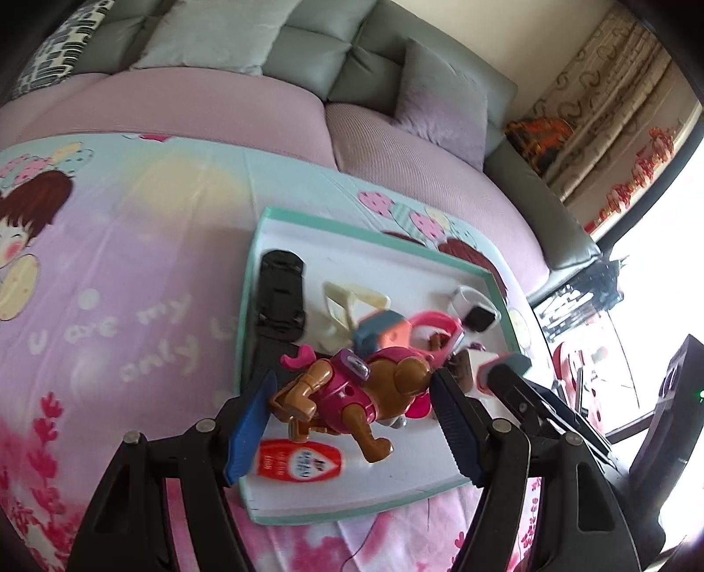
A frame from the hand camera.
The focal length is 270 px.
[request] Could you work out the distance between pixel (344,521) and pixel (210,158), in metres? Roughly is fine. Format: JSON
[reply] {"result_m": 0.38}
[request] Is pixel (379,170) nearer the camera than pixel (327,254) is? Format: JSON
[reply] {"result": false}
[request] Along the viewing direction, how far away is pixel (377,396), in metres? Roughly is fine. Format: JSON
[reply] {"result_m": 0.10}
[request] depth from camera for pixel (352,242)
In metres, please. Roughly is fine. Format: JSON
[reply] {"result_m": 0.26}
[request] What's the distance to pixel (489,104) from the camera position, in metres? Roughly is fine. Format: JSON
[reply] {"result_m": 0.83}
[request] Which sits in front relative to the camera, pixel (344,521) or pixel (210,158)? Format: JSON
[reply] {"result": "pixel (344,521)"}
[request] How much is the distance from pixel (327,254) to pixel (377,396), in metres? Roughly is fine. Format: JSON
[reply] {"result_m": 0.17}
[request] What's the straight distance from pixel (352,242) over to pixel (379,170), in metres? Roughly is fine. Format: JSON
[reply] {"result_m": 0.29}
